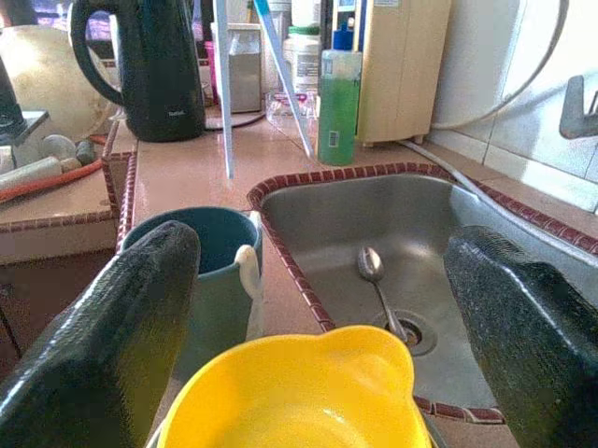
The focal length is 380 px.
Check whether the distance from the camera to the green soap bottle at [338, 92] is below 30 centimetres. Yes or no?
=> no
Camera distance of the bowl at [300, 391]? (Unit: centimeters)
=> 19.1 centimetres
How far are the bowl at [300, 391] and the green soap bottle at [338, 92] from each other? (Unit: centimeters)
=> 45.7 centimetres
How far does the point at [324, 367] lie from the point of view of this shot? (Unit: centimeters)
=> 19.3 centimetres
